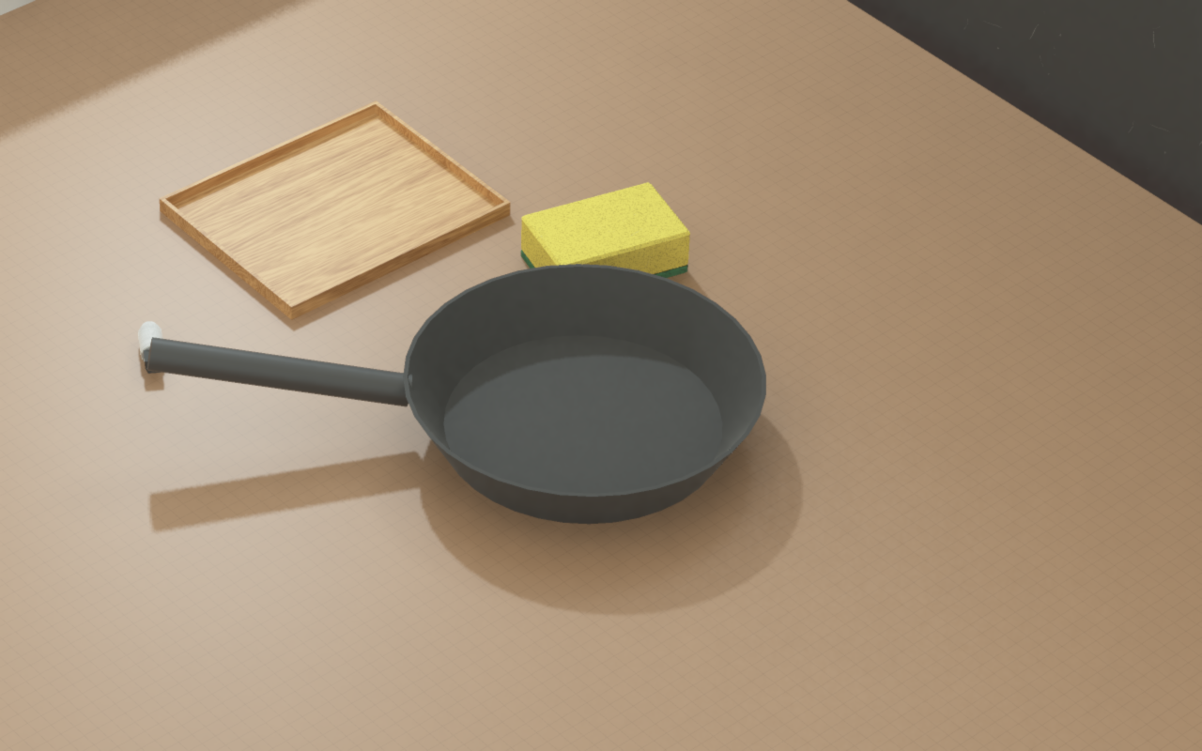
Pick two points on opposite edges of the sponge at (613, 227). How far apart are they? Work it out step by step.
Real size: about 11.7 cm
Edge pixels: (521, 222), (689, 232)
Size in the image = sqrt((689 - 521)^2 + (232 - 222)^2) = 168 px
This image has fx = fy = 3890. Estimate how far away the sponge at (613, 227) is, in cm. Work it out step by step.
Distance from the camera = focal length * real size / size in the image = 3890 * 11.7 / 168 = 270.9 cm
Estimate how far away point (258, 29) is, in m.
2.941
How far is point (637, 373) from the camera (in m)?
2.636
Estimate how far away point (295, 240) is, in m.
2.738
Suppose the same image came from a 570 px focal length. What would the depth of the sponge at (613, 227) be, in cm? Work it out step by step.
Distance from the camera = focal length * real size / size in the image = 570 * 11.7 / 168 = 39.7 cm
